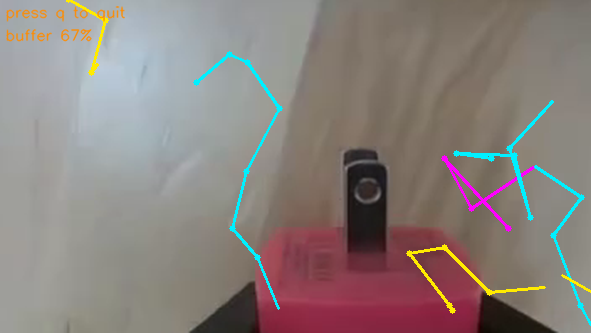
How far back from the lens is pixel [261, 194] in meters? roughly 0.124 m
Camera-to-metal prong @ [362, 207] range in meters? roughly 0.089 m
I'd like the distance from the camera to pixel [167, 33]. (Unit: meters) roughly 0.122 m
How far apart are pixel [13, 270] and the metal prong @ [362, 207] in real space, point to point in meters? roughly 0.083 m
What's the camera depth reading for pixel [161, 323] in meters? roughly 0.124 m
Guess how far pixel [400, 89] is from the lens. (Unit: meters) roughly 0.124 m
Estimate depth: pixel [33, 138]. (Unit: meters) roughly 0.122 m
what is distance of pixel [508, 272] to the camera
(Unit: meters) roughly 0.126 m
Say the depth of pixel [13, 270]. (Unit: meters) roughly 0.123 m
